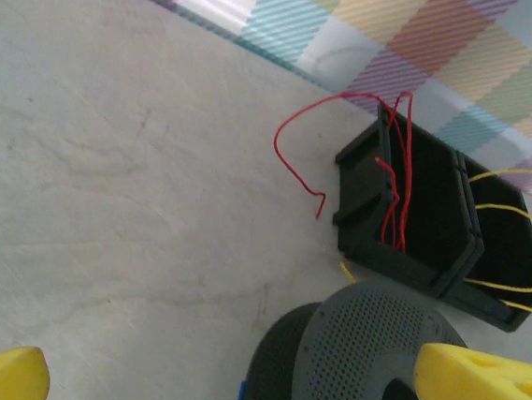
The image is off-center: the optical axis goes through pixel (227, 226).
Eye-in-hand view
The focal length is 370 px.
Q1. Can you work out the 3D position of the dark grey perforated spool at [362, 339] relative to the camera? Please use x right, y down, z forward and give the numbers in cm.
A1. (9.6, 8.1, 26.1)

